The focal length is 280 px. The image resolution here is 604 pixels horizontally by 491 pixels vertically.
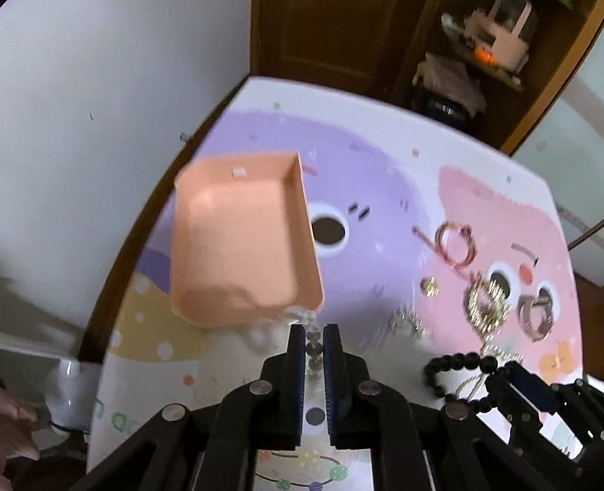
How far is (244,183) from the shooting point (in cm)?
31.8

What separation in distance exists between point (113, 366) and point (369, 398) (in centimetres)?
26.7

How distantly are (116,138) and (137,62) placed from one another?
25.5 cm

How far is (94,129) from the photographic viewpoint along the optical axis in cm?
58.3

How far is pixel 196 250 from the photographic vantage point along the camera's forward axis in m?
0.28

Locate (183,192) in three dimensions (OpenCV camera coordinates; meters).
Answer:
(-0.130, -0.059, 0.286)

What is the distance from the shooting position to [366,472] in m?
0.20

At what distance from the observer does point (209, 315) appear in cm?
25.2

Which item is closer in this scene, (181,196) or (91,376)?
(181,196)

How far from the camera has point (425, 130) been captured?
1.424ft

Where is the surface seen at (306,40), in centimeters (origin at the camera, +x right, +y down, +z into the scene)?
(1.6, -113.9, 125.6)

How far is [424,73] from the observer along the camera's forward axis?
104.3 cm

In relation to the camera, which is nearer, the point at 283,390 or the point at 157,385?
the point at 283,390

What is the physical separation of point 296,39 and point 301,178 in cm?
146.5

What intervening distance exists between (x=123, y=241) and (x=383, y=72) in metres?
1.52

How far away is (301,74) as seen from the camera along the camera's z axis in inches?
57.85

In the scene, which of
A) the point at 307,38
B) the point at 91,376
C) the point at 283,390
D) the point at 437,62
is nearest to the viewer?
the point at 283,390

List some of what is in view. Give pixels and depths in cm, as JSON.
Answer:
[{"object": "orange tray", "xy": [242, 237], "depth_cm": 29.5}]
